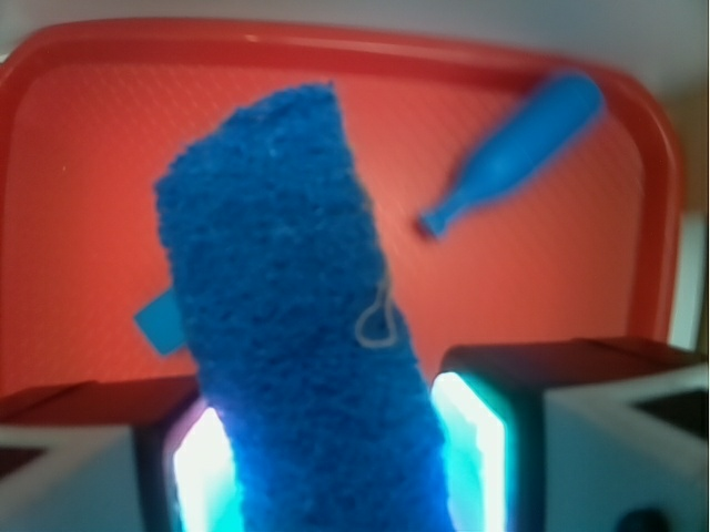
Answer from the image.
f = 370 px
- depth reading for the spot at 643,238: 193 mm
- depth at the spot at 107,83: 195 mm
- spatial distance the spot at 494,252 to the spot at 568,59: 108 mm
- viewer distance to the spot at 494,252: 197 mm
